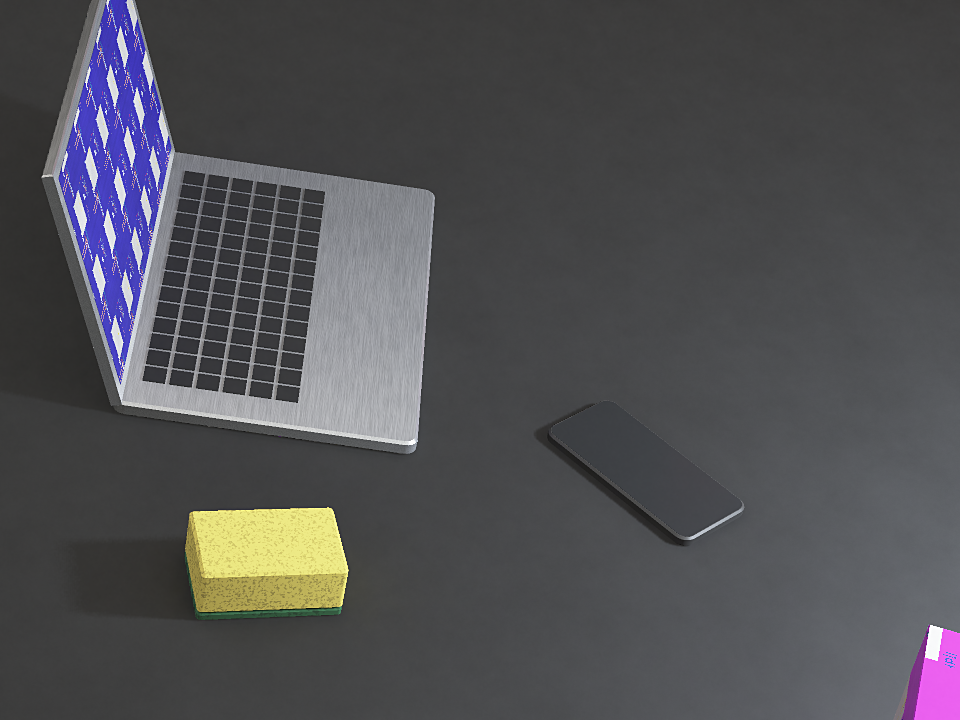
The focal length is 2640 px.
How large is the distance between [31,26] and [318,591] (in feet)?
2.363

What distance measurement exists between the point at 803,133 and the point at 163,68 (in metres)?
0.553

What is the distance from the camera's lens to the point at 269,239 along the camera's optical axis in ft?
6.636

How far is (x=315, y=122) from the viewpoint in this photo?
7.151 feet

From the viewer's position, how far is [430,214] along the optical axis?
208.3 centimetres

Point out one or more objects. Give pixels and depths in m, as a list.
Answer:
- laptop (233,268): 1.985 m

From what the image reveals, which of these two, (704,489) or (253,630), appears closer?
(253,630)

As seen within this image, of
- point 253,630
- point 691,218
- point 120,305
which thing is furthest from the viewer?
point 691,218

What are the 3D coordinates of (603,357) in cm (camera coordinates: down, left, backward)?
(-0.2, -9.3, -199.5)

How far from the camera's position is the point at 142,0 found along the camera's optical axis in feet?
7.490

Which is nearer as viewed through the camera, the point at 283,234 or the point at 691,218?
the point at 283,234

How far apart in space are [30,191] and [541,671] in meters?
0.602

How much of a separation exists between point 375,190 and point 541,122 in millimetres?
205

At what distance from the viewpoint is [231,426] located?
1856 millimetres

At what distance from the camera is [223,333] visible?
6.307 ft

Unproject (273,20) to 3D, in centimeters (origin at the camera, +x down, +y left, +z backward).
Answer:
(-29.5, 17.9, -229.2)

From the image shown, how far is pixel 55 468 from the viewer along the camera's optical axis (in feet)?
5.904

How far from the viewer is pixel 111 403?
184.6 centimetres
